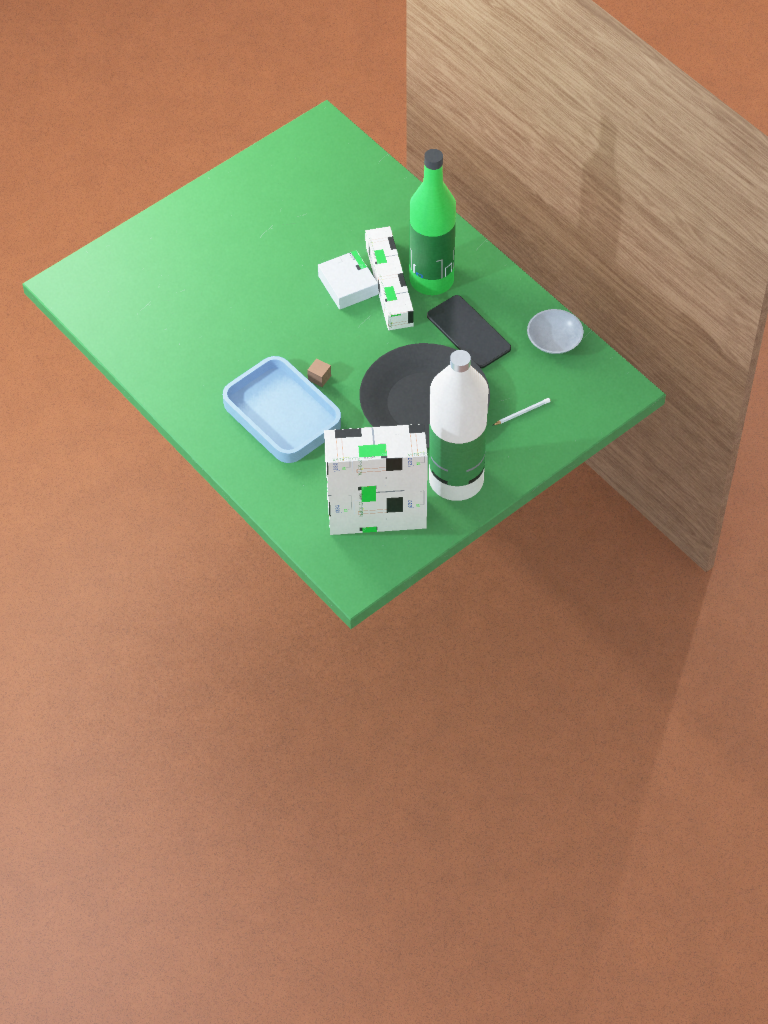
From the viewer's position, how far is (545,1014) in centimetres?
377.6

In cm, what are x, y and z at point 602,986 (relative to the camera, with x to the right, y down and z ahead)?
(37.9, 82.3, 380.4)

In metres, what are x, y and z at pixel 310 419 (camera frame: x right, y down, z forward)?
(-0.120, -0.151, 3.577)

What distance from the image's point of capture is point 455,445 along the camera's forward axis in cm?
336.5

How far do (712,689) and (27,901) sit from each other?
1.324 metres

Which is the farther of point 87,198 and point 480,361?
point 87,198

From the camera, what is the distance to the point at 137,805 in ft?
13.145

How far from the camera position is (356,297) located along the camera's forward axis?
3705 mm

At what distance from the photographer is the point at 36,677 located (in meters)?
4.159

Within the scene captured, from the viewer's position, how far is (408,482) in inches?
131.88

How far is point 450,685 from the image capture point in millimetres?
4142

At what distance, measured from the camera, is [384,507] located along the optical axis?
340.1cm

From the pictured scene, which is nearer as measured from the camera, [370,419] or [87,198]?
[370,419]

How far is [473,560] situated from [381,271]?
2.621 ft

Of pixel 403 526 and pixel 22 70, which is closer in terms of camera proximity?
pixel 403 526

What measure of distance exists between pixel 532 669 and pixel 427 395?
0.772 m

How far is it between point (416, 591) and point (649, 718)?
517 millimetres
